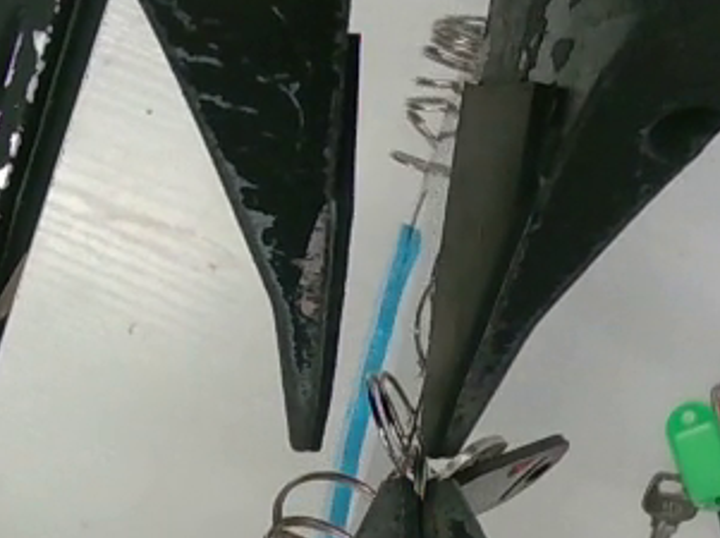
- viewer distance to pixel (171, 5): 8.2 cm.
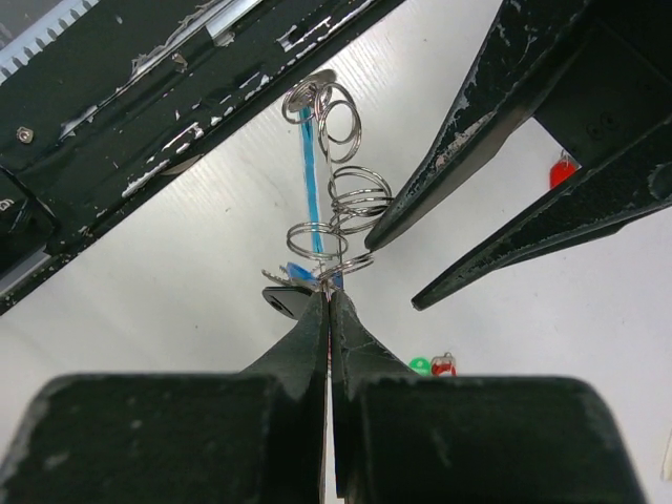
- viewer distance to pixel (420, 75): 33.3 cm.
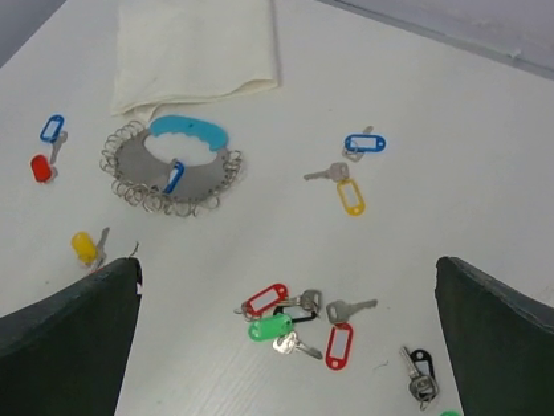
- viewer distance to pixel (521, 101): 59.8 cm.
